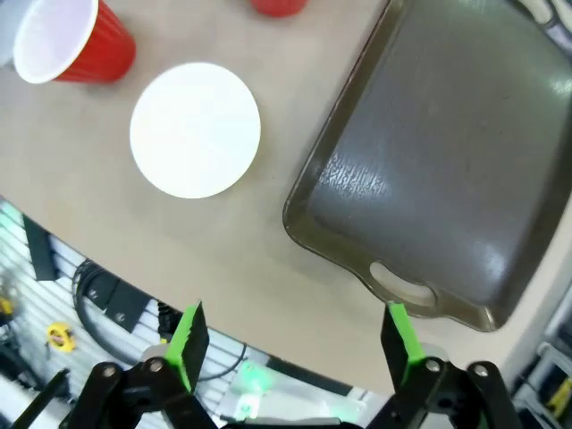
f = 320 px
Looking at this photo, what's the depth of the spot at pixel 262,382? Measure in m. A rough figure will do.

Roughly 0.50 meters from the viewpoint.

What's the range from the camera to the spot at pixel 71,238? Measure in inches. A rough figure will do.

The depth is 13 inches.

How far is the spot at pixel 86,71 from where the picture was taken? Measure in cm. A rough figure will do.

It's roughly 22 centimeters from the lens.

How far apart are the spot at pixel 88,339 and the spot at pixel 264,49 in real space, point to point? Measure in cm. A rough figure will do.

approx 58 centimeters

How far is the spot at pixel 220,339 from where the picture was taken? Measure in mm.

Somewhere near 504 millimeters.

